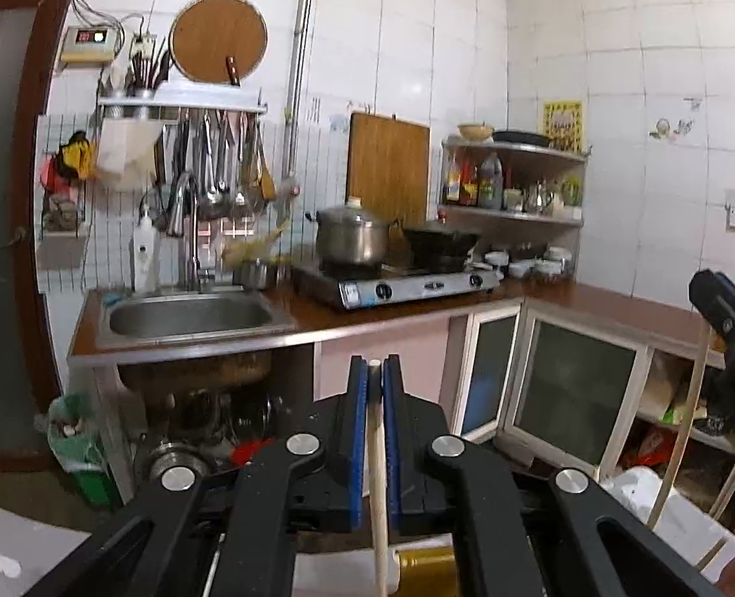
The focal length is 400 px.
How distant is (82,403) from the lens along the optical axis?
1087 millimetres

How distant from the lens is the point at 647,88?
1349 mm

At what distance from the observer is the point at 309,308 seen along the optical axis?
1179 millimetres

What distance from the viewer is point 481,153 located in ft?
5.95

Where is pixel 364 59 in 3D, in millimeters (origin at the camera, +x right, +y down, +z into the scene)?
(-17, -1020, 1488)

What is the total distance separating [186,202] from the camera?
3.709 feet

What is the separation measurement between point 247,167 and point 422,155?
33.19 inches

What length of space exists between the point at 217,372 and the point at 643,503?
0.94m

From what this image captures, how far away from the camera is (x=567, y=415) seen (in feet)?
4.57

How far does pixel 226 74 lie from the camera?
1.19 metres

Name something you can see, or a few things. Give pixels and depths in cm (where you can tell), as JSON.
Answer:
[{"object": "pot", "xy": [352, 237], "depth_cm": 122.4}, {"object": "steel sink", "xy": [187, 318], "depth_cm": 99.8}, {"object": "gas stove", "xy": [406, 283], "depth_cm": 123.6}, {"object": "pale wooden chopstick", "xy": [379, 505]}, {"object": "corner shelf", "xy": [510, 182], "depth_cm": 185.7}]

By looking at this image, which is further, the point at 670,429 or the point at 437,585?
the point at 670,429

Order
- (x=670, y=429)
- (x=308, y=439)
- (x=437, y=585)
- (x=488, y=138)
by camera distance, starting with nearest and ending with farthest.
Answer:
(x=308, y=439) < (x=437, y=585) < (x=670, y=429) < (x=488, y=138)

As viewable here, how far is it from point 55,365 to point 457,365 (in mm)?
1479

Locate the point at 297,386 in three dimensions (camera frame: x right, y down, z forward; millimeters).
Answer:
(-200, 256, 1119)

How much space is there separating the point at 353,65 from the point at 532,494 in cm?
173.6

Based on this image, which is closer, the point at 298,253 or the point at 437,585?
the point at 437,585

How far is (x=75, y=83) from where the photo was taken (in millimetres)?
905
